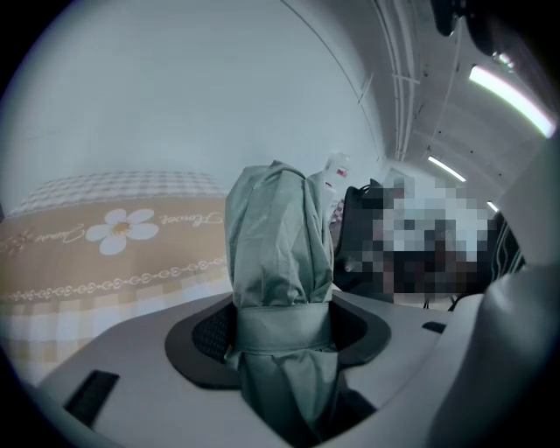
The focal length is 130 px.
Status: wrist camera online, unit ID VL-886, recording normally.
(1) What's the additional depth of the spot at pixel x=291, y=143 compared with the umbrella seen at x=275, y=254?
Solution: 34.8 inches
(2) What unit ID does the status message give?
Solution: VL-886
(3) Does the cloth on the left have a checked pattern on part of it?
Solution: Yes, part of the cloth has a checked pattern.
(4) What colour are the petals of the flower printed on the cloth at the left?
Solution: The petals are white.
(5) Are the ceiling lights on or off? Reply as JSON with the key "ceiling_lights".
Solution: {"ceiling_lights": "on"}
